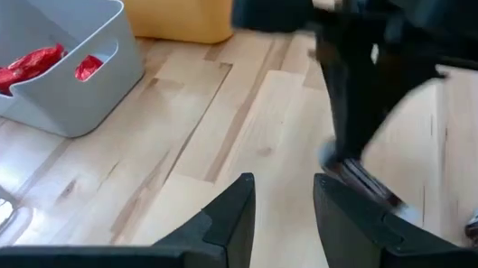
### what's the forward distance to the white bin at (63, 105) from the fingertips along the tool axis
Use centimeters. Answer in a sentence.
The approach depth from the fingertips to the white bin at (63, 105) is about 16.1 cm.

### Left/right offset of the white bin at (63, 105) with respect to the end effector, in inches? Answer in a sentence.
Taken left-right from the claw, the white bin at (63, 105) is located 7.4 in left.

